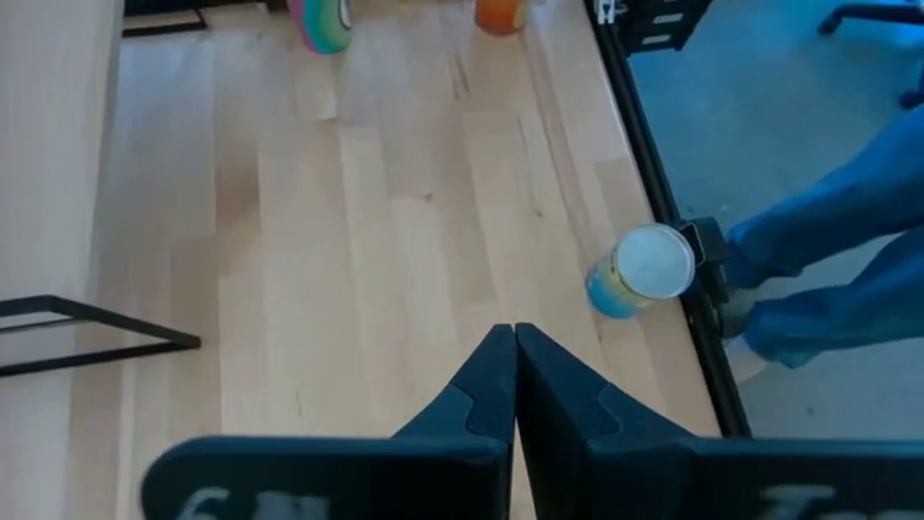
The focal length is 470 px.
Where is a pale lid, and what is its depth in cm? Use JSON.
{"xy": [656, 266], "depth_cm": 39.3}
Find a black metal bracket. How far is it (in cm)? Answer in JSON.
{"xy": [78, 312], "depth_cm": 31.6}
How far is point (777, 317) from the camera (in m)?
1.085
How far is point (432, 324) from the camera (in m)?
0.475
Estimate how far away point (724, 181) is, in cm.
139.0
